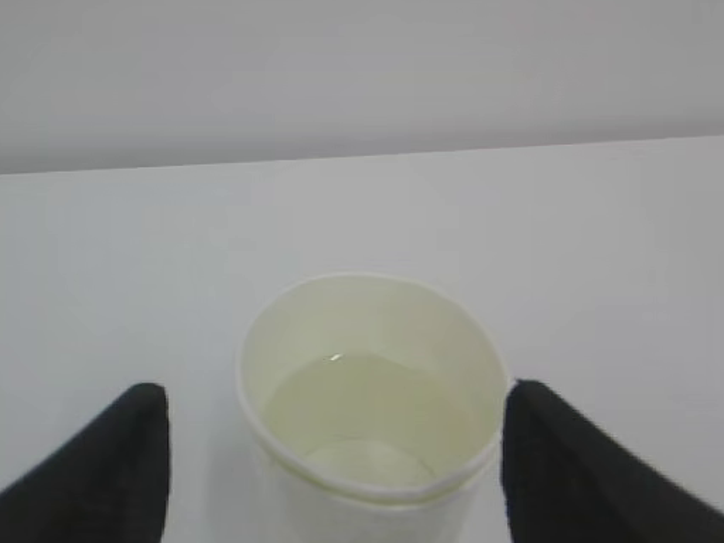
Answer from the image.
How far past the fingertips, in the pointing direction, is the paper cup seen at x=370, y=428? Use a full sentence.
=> The remaining forward travel before the fingers are even with the paper cup seen at x=370, y=428 is 8.4 cm.
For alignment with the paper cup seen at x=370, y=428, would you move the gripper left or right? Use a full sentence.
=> To bring the tool in line with the paper cup seen at x=370, y=428, nudge it right.
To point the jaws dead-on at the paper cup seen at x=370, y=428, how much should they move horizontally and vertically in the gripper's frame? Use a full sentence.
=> In the gripper's frame, pointing the fingers straight at the paper cup seen at x=370, y=428 calls for a shift of 1.2 cm right and 5.9 cm down.
